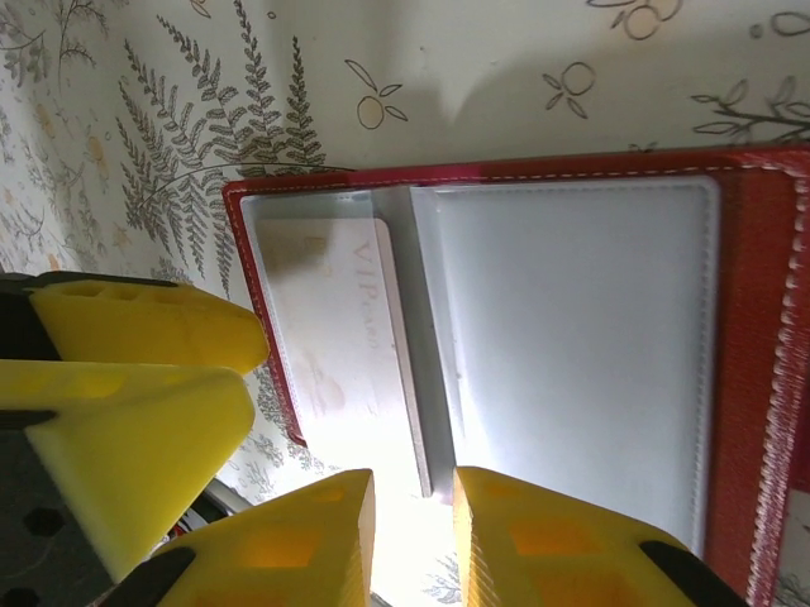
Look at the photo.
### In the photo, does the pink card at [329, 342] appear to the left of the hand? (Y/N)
Y

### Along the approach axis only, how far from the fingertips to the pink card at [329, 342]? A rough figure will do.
The fingertips would draw level with the pink card at [329, 342] after a forward move of 6 cm.

